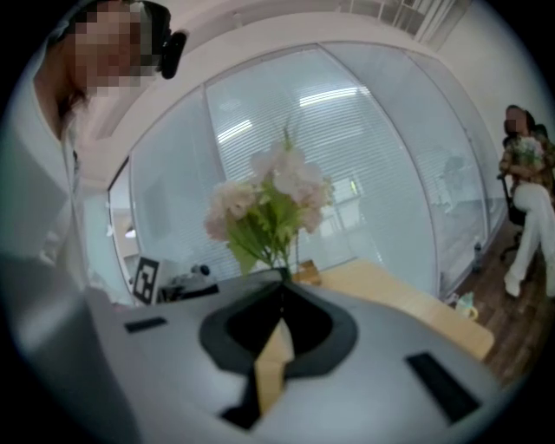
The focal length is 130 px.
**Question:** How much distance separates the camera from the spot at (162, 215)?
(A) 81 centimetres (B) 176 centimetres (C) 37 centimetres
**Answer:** (A)

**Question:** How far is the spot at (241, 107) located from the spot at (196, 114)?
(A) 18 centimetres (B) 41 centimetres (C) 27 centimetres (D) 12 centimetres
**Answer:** (B)

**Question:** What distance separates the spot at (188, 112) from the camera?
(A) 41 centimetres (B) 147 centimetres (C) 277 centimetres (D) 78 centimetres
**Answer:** (D)

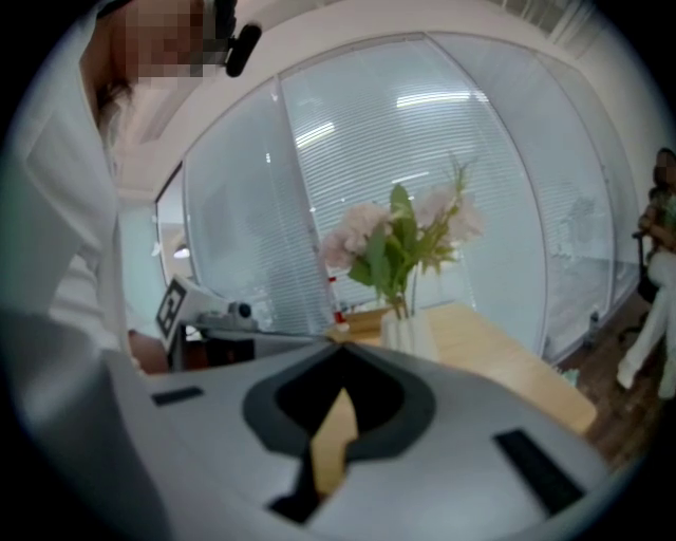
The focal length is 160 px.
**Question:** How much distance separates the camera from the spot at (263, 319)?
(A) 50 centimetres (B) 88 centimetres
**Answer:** (B)

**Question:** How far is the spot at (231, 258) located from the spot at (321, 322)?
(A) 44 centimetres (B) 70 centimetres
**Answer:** (B)

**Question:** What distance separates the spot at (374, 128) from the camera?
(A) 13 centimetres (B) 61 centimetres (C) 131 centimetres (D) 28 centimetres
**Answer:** (B)

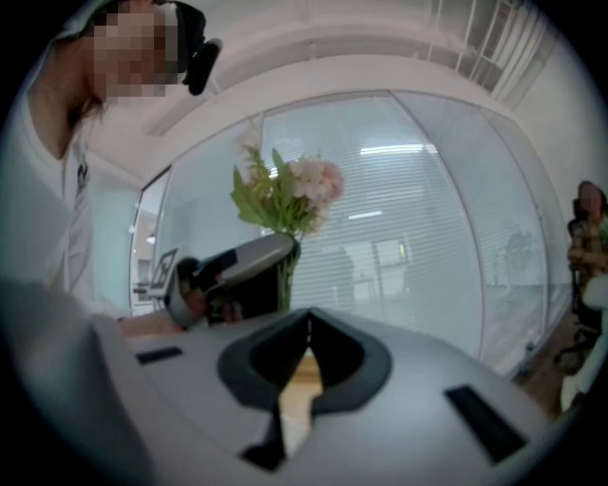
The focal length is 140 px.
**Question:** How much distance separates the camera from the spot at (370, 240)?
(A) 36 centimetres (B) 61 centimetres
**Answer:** (B)

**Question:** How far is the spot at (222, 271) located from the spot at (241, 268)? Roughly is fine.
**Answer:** 2 centimetres

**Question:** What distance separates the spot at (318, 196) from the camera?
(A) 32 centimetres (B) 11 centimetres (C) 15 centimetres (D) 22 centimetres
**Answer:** (C)

